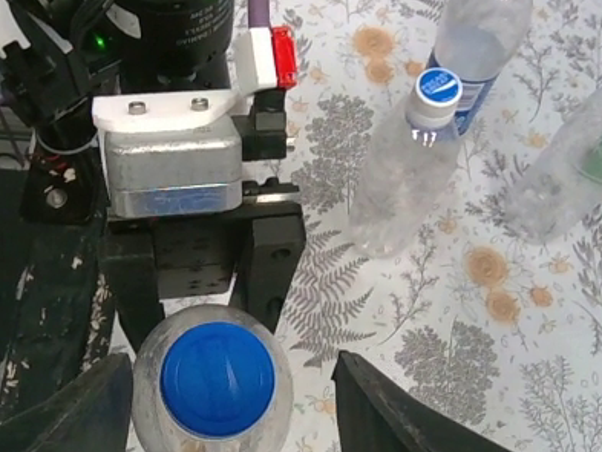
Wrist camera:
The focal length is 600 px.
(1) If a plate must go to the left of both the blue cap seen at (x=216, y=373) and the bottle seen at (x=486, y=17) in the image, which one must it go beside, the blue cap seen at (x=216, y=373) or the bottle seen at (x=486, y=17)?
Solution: the blue cap
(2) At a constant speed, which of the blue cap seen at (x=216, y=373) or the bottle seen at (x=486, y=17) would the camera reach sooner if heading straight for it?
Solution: the blue cap
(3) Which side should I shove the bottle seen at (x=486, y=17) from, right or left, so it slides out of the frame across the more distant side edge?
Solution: right
